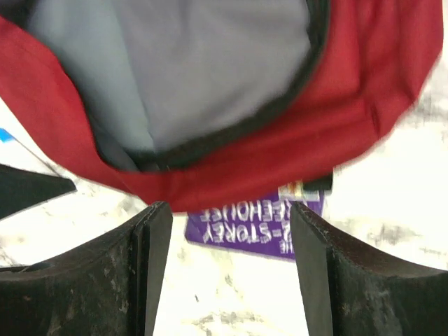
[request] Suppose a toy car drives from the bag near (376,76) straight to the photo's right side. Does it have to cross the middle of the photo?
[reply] no
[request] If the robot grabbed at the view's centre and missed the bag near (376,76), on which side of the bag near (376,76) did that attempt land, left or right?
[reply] left
